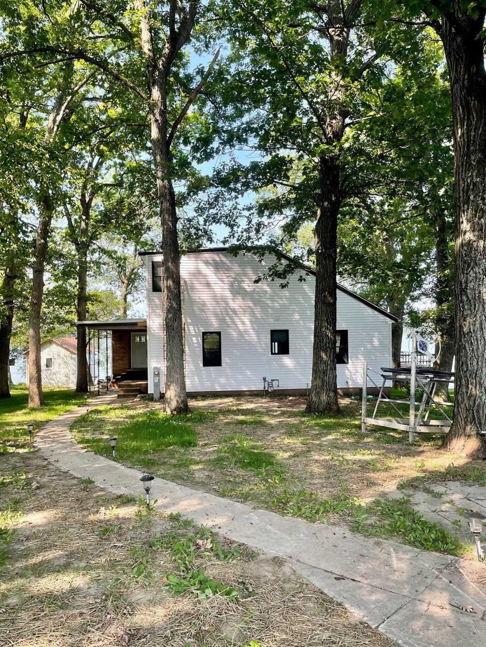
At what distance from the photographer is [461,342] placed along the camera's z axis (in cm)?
612

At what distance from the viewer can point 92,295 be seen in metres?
20.7

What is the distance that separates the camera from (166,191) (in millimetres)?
10906

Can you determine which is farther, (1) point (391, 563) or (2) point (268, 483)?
(2) point (268, 483)

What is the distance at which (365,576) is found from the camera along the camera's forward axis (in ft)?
9.95

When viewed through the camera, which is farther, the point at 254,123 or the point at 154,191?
the point at 154,191

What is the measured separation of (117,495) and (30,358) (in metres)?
10.5

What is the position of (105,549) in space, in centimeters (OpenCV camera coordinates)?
(-122, 202, 353)

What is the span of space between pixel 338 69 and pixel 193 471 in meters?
8.13

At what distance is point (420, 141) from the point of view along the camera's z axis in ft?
28.9

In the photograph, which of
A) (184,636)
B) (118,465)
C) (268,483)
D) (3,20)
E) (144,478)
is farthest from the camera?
(3,20)

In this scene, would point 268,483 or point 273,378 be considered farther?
point 273,378

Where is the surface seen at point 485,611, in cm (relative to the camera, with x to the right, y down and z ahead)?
(158, 188, 259)

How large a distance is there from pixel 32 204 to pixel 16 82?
561 centimetres

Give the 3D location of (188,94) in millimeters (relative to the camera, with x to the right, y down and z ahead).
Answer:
(-1748, -7310, 12656)

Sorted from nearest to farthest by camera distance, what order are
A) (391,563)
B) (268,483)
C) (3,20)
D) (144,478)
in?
1. (391,563)
2. (144,478)
3. (268,483)
4. (3,20)

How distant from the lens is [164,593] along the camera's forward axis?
9.35 ft

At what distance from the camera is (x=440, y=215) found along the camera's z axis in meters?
11.6

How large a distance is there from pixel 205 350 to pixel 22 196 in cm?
853

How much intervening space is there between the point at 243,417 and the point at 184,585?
8.16 m

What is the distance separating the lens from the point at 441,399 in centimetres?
1521

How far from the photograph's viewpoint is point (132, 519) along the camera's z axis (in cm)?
421

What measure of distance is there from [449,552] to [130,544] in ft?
9.22
